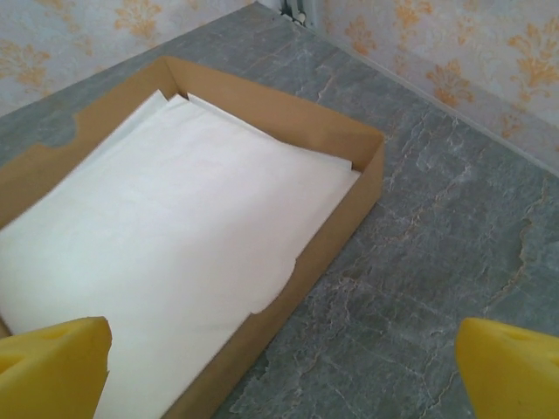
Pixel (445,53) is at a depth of 32.4 cm.
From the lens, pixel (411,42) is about 35.4 cm away.
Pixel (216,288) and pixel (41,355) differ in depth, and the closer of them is pixel (41,355).
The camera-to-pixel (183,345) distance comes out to 17.3 cm.
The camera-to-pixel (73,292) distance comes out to 19.8 cm.
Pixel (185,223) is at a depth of 21.7 cm.
